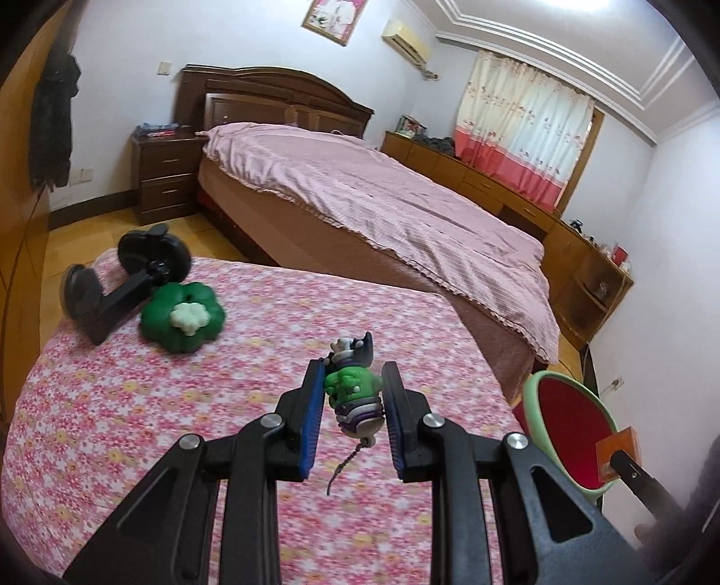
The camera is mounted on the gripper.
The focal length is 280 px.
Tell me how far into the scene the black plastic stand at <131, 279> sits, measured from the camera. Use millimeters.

215 millimeters

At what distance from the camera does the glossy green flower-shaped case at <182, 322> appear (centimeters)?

21.4 centimeters

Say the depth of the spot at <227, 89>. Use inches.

52.8 inches

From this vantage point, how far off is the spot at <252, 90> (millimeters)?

1481 millimeters

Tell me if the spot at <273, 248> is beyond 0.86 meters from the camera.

yes

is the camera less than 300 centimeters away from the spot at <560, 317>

yes

